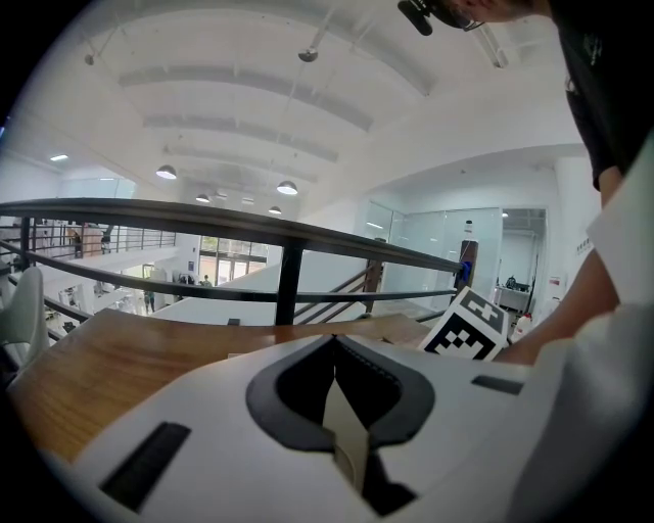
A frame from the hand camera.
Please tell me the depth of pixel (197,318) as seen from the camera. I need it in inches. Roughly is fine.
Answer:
About 57 inches from the camera.
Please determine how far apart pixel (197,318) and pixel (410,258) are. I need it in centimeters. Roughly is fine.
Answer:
Just about 219 centimeters.
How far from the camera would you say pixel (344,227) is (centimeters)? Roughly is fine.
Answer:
375 centimeters, roughly.
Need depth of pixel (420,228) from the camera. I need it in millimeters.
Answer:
The camera is 3686 millimeters from pixel (420,228).
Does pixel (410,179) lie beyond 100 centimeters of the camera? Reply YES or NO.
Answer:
YES.
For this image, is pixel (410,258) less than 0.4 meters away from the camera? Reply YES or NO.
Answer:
NO.
